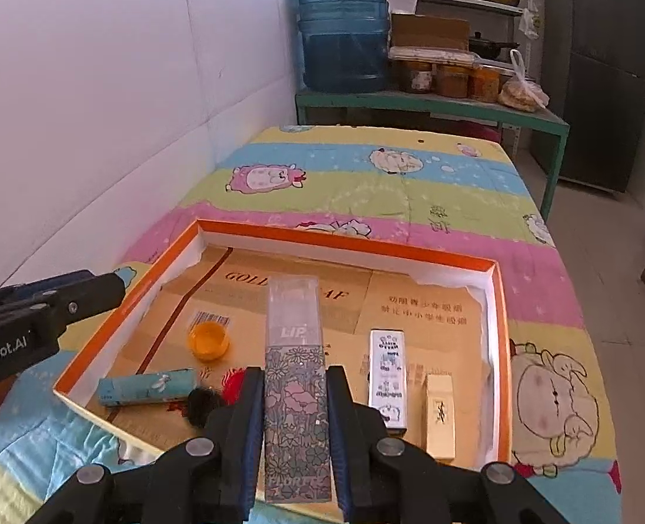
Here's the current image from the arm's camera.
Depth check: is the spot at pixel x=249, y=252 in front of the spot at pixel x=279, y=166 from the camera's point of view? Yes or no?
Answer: yes
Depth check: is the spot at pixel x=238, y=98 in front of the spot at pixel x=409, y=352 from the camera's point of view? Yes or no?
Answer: no
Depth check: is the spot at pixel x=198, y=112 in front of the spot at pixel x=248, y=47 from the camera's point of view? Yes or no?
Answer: yes
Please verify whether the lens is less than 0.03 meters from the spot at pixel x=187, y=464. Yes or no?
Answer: no
